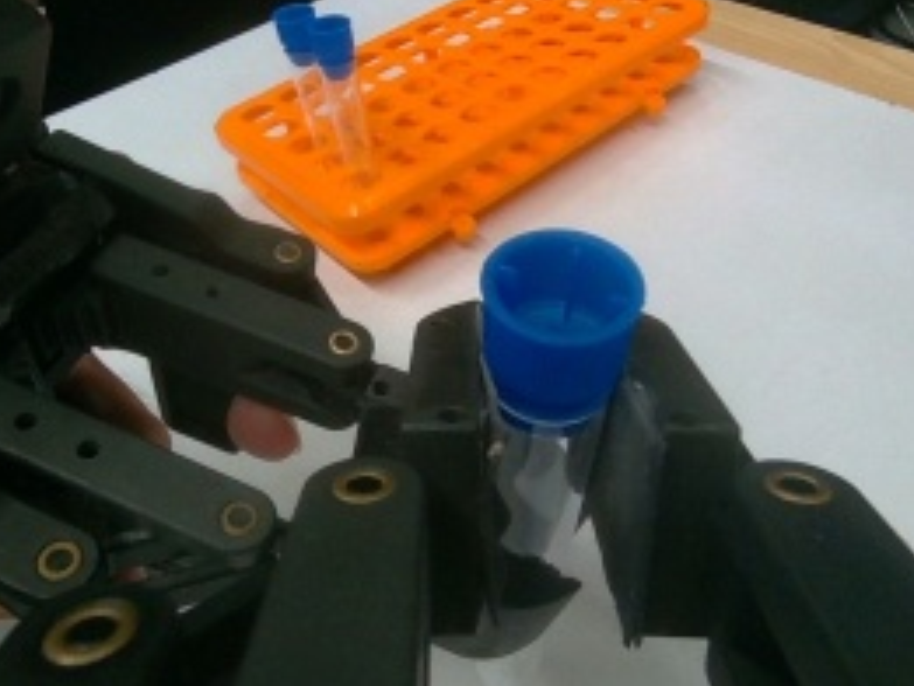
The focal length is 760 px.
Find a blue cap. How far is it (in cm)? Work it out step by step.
Location: (562, 281)
Endpoints: (562, 232), (562, 425)
Span in the image = 425 - 232 = 193 px
True span ≈ 2.1 cm
Depth = focal length * true span / span in the image = 760 * 2.1 / 193 = 8.3 cm
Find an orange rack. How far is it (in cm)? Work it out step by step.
Location: (520, 71)
Endpoints: (276, 208), (704, 1)
Span in the image = sqrt((704 - 276)^2 + (208 - 1)^2) = 475 px
True span ≈ 24.7 cm
Depth = focal length * true span / span in the image = 760 * 24.7 / 475 = 39.5 cm
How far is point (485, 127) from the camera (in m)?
0.339
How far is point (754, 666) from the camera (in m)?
0.069
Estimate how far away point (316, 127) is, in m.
0.314
